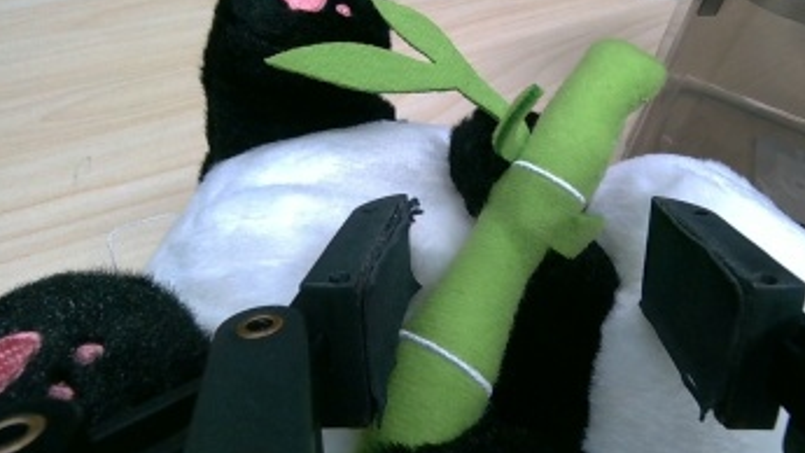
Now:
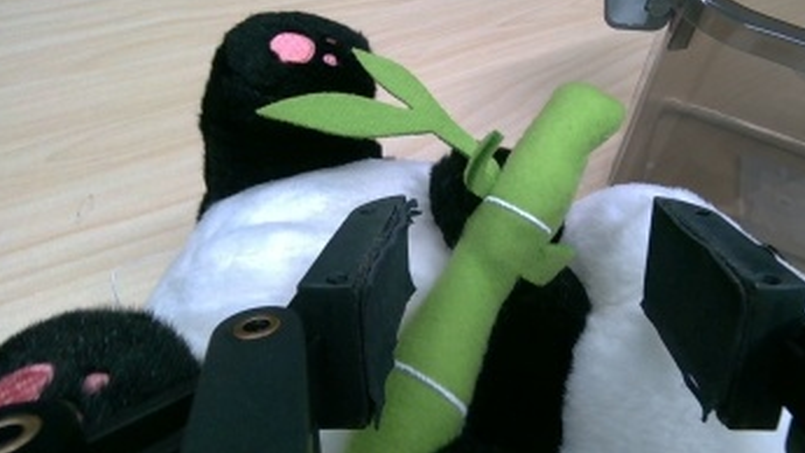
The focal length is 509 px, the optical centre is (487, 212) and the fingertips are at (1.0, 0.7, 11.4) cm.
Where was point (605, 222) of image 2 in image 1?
[635, 194]
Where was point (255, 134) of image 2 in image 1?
[262, 89]
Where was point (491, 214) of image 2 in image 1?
[521, 179]
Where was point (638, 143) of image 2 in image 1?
[654, 121]
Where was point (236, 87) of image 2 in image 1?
[242, 36]
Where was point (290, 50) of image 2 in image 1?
out of view
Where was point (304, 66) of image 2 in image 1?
[316, 15]
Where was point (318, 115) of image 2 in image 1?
[333, 67]
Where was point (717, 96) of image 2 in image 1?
[739, 73]
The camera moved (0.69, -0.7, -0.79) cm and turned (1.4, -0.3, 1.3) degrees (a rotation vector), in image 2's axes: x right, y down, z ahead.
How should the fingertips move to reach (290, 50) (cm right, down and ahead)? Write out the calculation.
In image 1: out of view, so can't triangulate
Depth ≈ 13.3 cm
Right of the camera = (x - centre x) * depth / focal length = (290 - 487) * 13.3 / 509 = -5.1 cm
Down from the camera = (y - centre y) * depth / focal length = (50 - 212) * 13.3 / 509 = -4.2 cm
From the fingertips = (right, down, depth) - fingertips = (-5.1, -4.2, 13.3) - (1.0, 0.7, 11.4) = (-6.1, -4.9, 1.9) cm
If I closed now, would that point be between the fingertips? no
